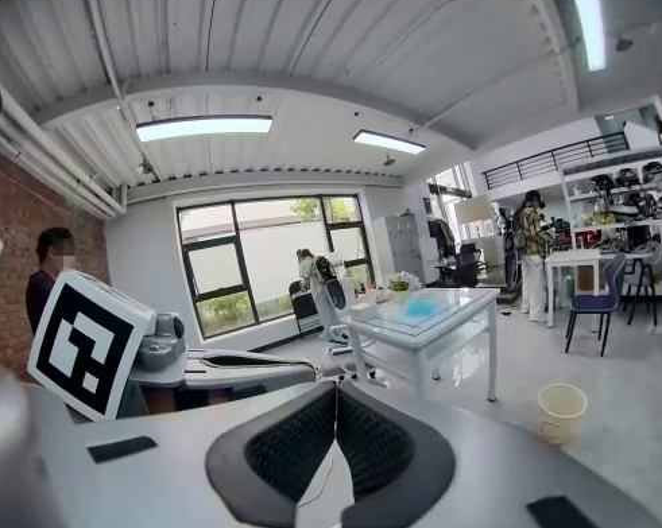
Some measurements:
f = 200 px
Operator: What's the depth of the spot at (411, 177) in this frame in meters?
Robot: Roughly 4.50 m.
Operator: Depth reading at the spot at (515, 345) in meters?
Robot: Roughly 1.49 m.
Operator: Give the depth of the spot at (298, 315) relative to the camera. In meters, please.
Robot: Roughly 3.37 m.
